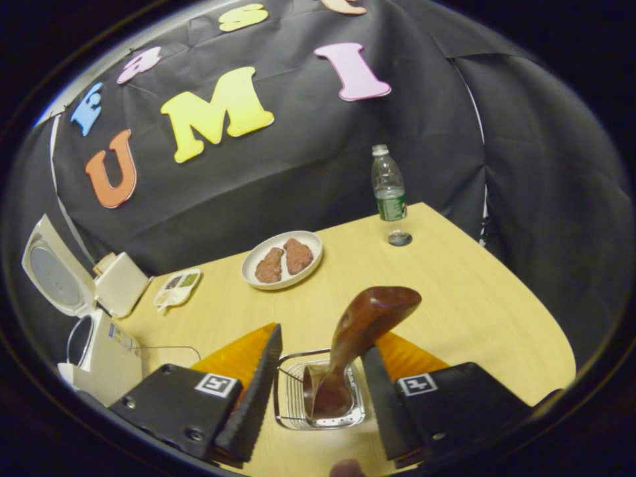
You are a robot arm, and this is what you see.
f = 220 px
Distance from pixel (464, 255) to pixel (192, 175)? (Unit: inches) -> About 29.9 inches.
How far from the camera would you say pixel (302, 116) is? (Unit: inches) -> About 20.9 inches.
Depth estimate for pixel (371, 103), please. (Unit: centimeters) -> About 51.5 centimeters.
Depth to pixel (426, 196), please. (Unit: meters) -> About 0.669 meters.
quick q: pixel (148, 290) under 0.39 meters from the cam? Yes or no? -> No.
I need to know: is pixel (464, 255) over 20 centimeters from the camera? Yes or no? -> Yes.
